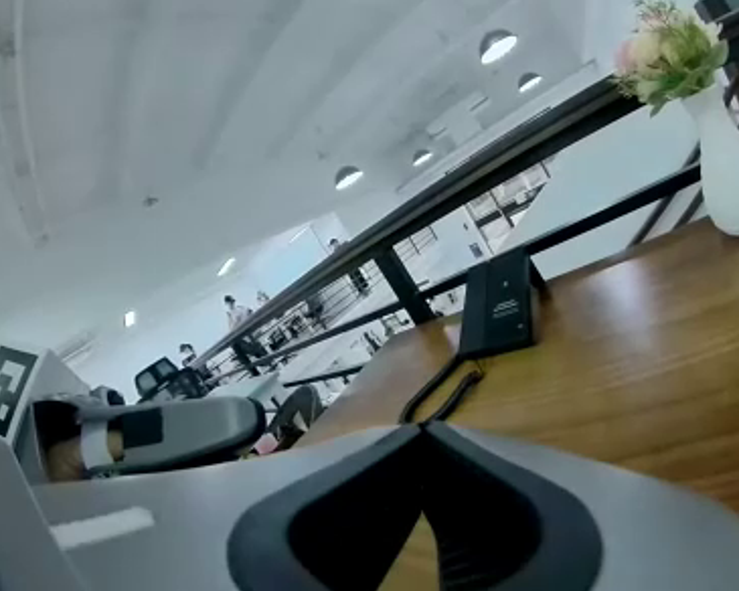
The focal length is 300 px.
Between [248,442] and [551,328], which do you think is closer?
[248,442]

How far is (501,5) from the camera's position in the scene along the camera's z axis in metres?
2.78

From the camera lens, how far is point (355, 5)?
2959mm

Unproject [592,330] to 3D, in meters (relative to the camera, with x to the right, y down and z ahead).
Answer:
(0.308, 0.054, 0.355)

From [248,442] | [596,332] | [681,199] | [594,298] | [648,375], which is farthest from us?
[681,199]

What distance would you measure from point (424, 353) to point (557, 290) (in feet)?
1.02

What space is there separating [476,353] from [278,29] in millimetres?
4318

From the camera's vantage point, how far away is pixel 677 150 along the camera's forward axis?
4.164 feet

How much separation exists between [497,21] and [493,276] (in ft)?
15.34

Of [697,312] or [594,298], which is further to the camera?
[594,298]

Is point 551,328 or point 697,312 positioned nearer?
point 697,312

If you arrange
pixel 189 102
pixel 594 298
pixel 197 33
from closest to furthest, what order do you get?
pixel 594 298, pixel 197 33, pixel 189 102

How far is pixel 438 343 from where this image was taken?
0.66m

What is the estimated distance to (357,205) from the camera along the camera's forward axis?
6231mm

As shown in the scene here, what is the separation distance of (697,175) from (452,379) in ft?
2.11

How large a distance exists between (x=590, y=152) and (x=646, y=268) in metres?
1.94

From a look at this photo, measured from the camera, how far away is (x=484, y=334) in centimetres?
46.7

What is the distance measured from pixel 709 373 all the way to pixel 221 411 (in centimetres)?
38.1

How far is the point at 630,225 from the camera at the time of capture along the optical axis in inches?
65.83

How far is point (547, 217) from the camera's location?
1.96 meters

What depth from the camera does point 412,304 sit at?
3.168 feet

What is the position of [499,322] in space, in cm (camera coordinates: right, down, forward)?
(20.5, 4.6, 45.7)

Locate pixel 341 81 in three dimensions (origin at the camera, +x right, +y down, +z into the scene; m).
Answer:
(-0.555, -3.290, 4.191)
